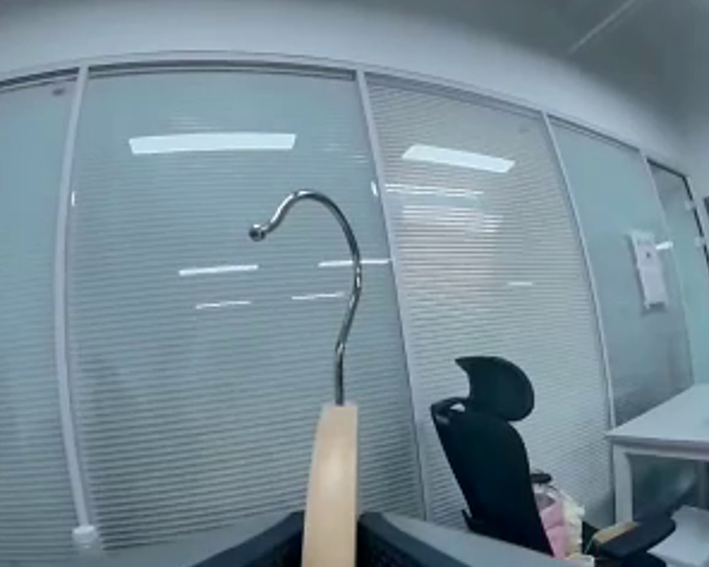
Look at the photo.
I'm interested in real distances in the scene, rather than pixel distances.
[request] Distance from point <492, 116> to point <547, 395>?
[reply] Somewhere around 50.7 inches.
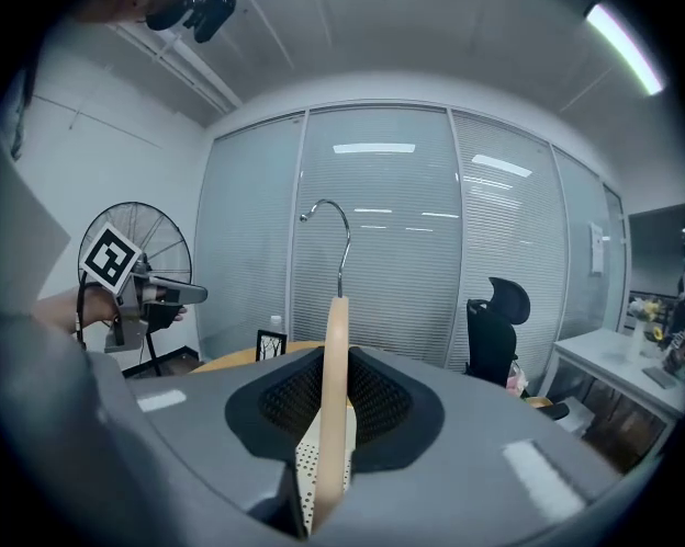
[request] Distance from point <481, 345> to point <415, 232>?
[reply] Somewhere around 26.4 inches.
